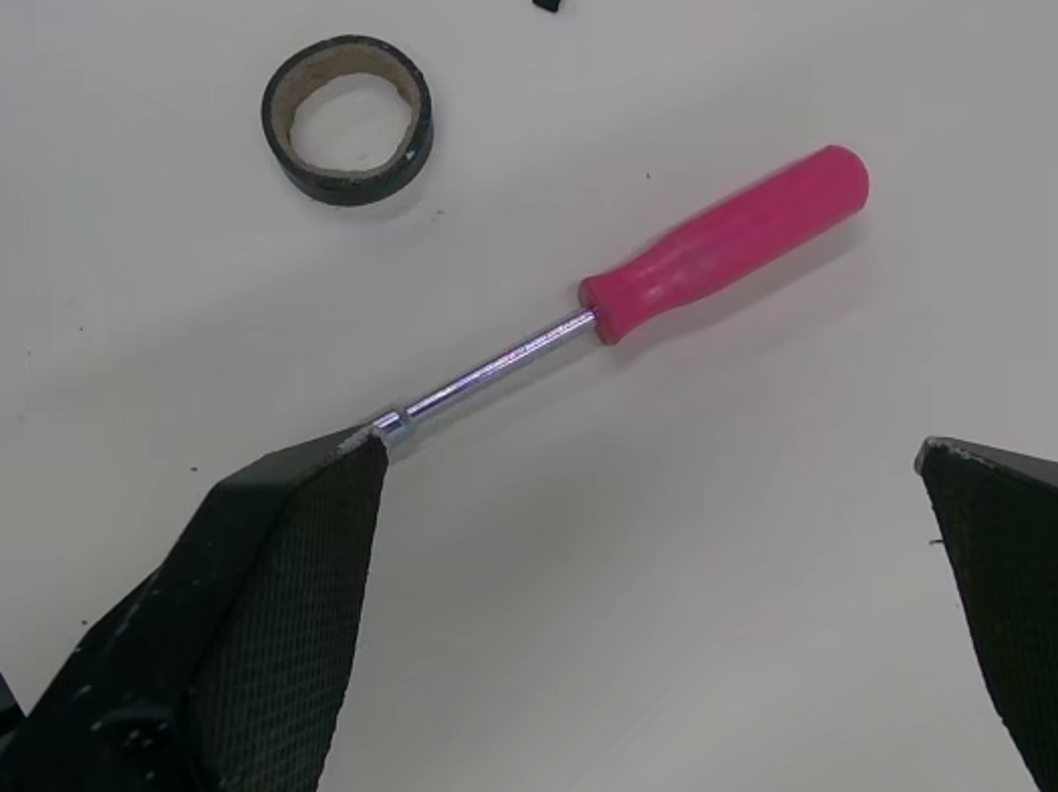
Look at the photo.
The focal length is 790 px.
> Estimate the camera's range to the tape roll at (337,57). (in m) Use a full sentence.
Relative to the camera, the tape roll at (337,57) sits at a depth of 0.205 m.
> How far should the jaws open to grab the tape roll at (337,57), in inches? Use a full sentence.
The tape roll at (337,57) measures 1.7 in across.
